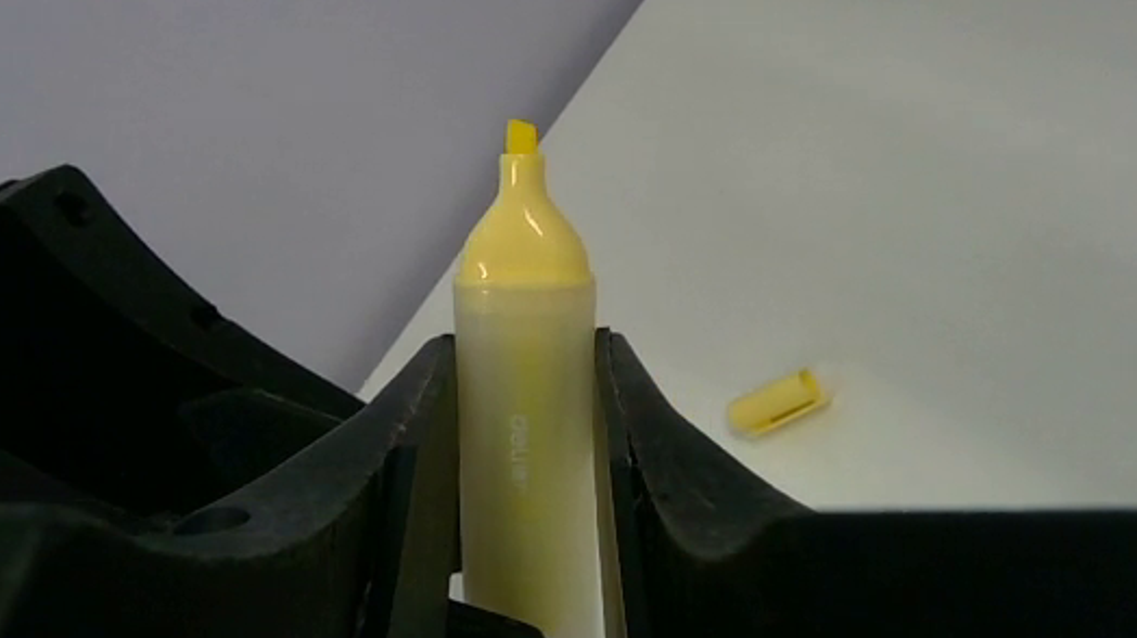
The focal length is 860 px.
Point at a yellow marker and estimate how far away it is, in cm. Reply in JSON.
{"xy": [788, 398], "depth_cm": 36.7}
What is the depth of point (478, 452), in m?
0.138
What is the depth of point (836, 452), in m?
0.356
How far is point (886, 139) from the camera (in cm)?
41.5
